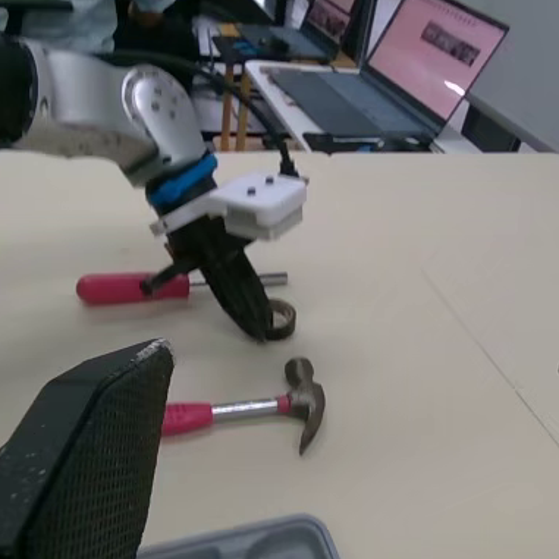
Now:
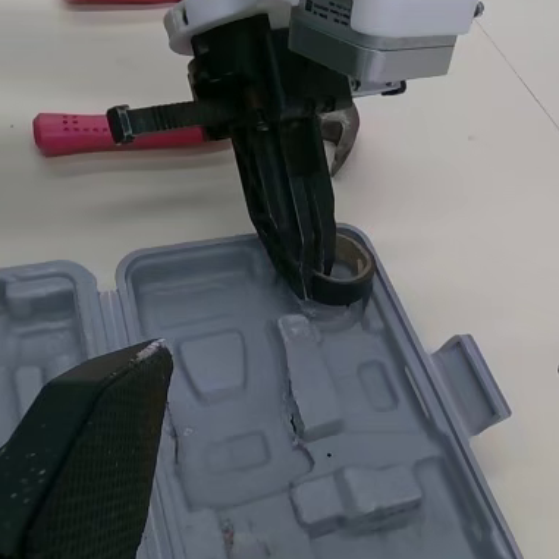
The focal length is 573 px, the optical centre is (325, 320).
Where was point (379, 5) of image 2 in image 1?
moved
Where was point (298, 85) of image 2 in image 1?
moved
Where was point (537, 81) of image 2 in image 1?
[492, 340]
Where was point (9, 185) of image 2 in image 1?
hidden
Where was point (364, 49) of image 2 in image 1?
moved
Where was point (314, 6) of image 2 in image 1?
moved
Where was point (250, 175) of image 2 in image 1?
moved
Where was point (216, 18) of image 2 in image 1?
moved
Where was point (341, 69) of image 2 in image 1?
moved
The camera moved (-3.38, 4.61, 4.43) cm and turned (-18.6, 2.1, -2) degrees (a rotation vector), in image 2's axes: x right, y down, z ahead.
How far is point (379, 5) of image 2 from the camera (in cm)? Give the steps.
Same point in image 1: it moved, so can't triangulate
Depth ≈ 15.3 cm
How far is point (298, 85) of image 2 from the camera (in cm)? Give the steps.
Same point in image 1: it moved, so can't triangulate
Depth ≈ 21.1 cm
